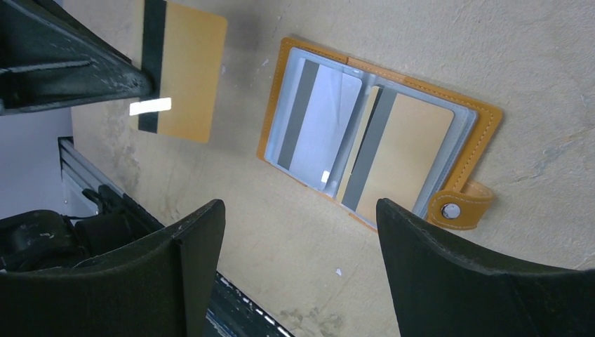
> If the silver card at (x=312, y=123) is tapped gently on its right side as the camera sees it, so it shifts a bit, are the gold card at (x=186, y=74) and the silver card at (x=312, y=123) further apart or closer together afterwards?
closer together
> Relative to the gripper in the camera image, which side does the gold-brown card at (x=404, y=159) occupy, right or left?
right
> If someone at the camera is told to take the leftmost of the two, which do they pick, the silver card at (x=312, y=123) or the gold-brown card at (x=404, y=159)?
the silver card
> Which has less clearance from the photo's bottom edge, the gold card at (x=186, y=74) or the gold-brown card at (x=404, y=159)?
the gold-brown card
